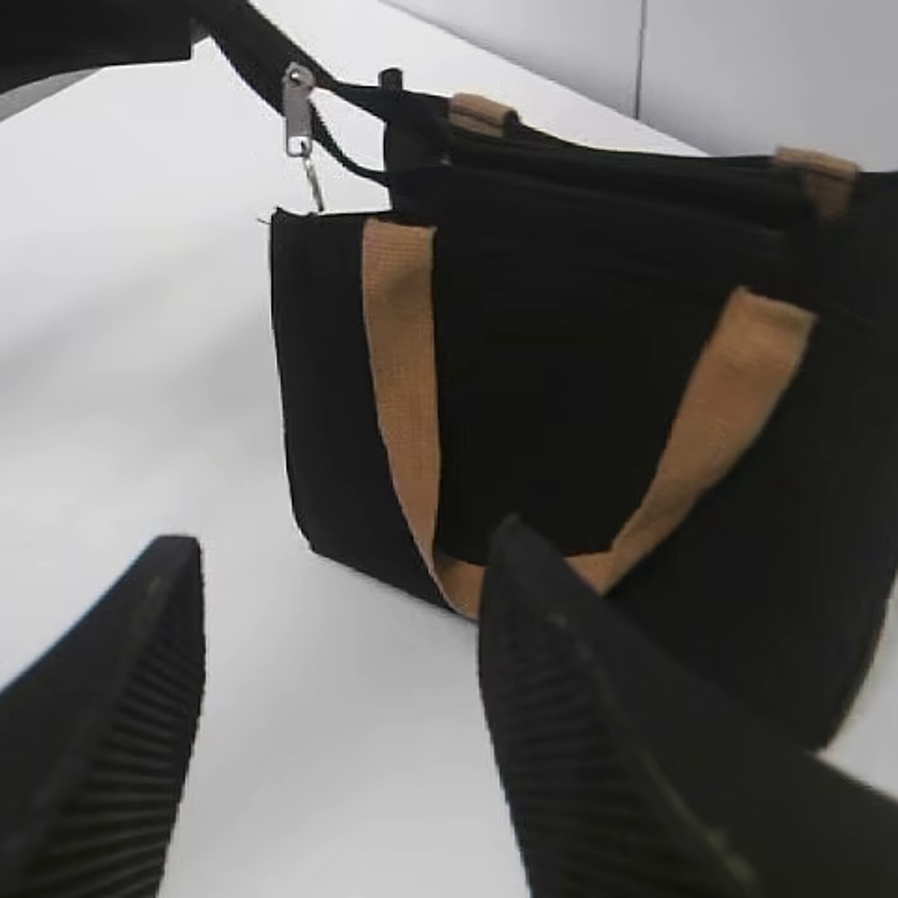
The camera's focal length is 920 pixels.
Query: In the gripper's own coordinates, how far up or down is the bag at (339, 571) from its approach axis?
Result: 0.165 m down
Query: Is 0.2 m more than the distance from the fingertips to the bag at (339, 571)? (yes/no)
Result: no
